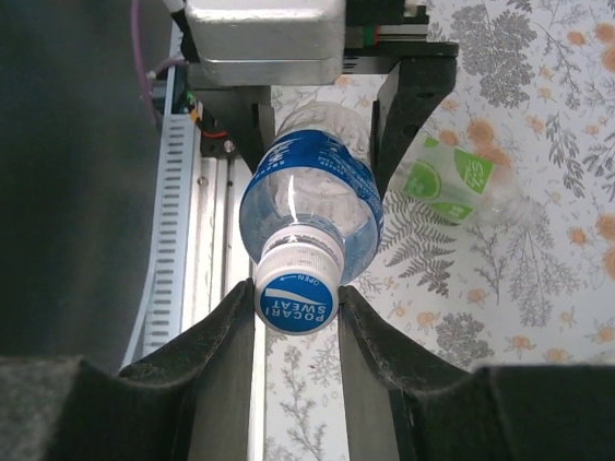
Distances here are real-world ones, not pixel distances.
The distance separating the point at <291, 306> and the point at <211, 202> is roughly 38.8 cm.
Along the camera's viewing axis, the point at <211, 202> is 48.8 cm out.
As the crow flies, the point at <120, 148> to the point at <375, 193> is 42.0 cm.
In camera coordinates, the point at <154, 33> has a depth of 56.5 cm.
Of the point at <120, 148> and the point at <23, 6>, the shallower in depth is the point at <23, 6>.
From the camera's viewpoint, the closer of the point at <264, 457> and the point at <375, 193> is the point at <264, 457>.
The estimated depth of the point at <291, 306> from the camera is 11.8 cm.
